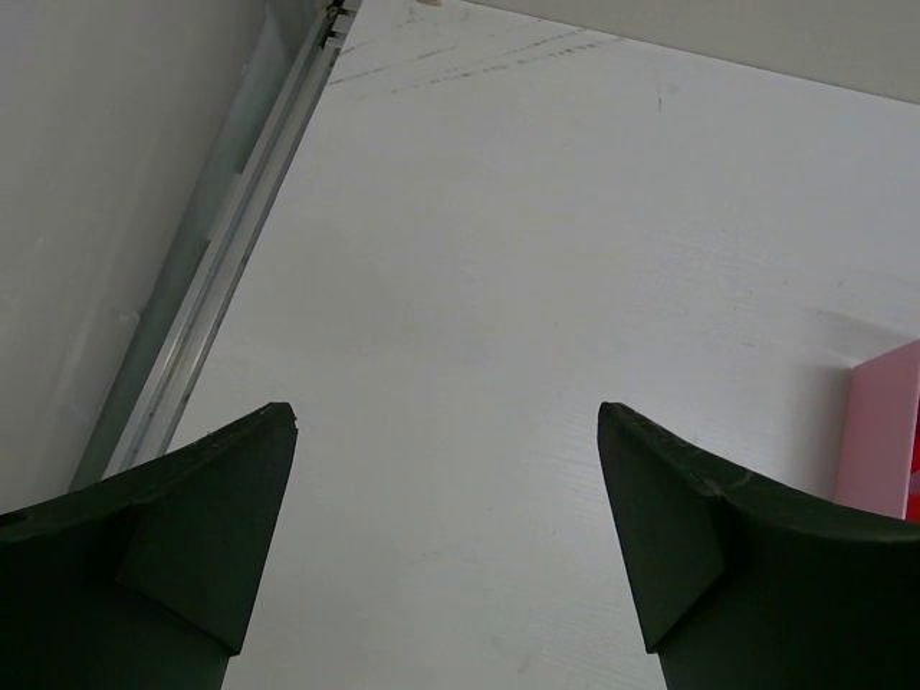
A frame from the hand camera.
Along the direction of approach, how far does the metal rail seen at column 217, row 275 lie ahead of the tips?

0.264 m

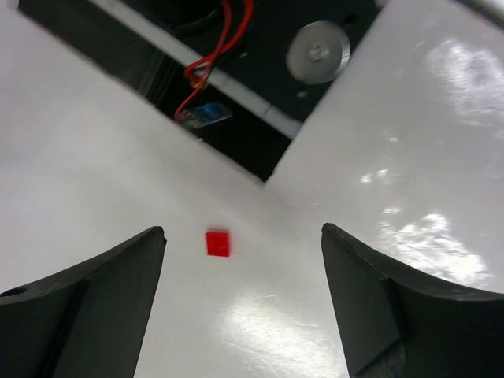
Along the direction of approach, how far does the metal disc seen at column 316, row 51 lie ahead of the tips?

0.078 m

